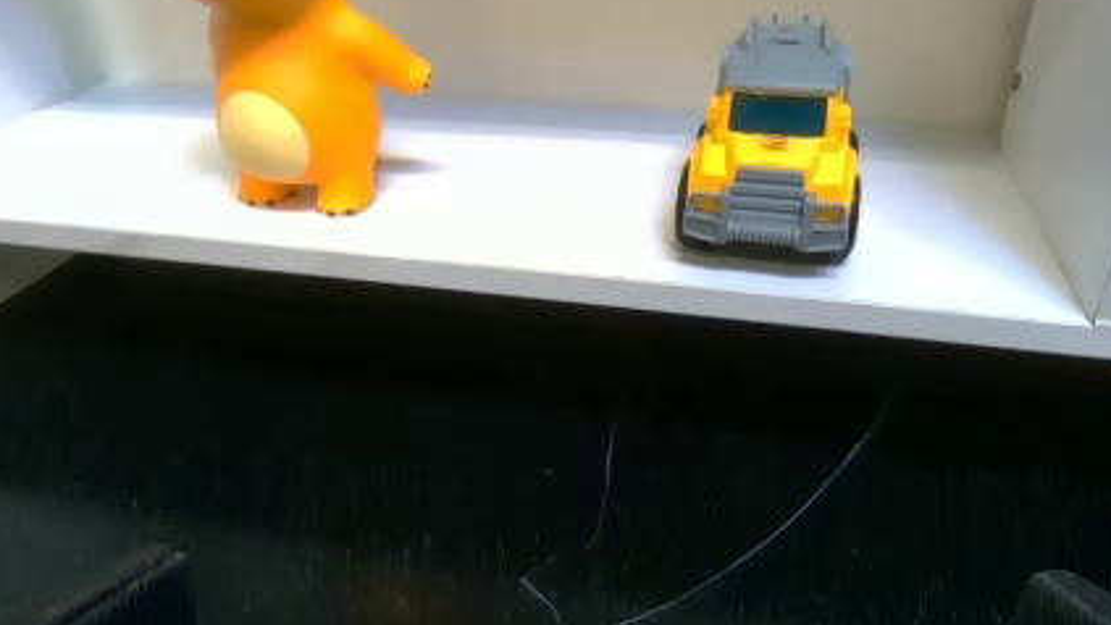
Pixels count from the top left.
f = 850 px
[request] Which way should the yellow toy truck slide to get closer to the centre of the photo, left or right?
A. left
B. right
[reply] A
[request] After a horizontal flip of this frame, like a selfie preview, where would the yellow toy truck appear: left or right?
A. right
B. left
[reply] B
